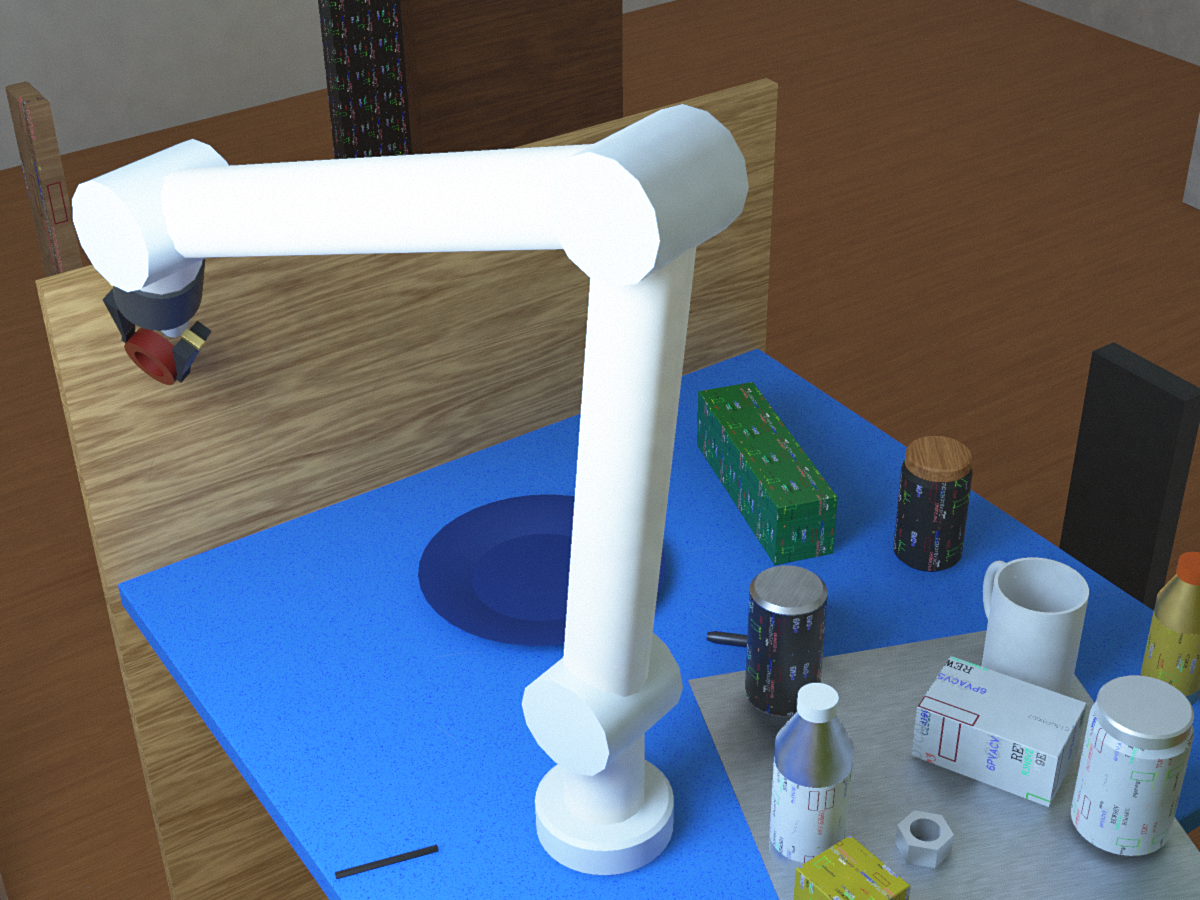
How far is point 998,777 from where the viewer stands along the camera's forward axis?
1412mm

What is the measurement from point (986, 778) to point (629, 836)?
31.1cm

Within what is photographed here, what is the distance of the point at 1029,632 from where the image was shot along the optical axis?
4.761 ft

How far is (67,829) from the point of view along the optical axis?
2480 millimetres

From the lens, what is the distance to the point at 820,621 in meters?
1.445

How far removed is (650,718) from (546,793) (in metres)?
0.134

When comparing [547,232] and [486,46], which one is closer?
[547,232]

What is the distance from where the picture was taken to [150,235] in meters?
1.207

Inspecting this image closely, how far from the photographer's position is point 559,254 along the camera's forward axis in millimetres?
1790

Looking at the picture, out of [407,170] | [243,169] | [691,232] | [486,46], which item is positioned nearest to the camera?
[691,232]

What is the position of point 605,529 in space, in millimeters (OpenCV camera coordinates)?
(4, 55, 1173)

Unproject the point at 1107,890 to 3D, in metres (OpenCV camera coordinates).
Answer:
(0.393, 0.341, 1.325)

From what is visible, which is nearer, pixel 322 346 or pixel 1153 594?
pixel 322 346

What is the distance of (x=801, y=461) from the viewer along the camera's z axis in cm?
170.3

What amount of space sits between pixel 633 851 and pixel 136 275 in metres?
0.577

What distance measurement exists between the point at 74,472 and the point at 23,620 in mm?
443

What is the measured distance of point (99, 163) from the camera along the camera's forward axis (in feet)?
14.562
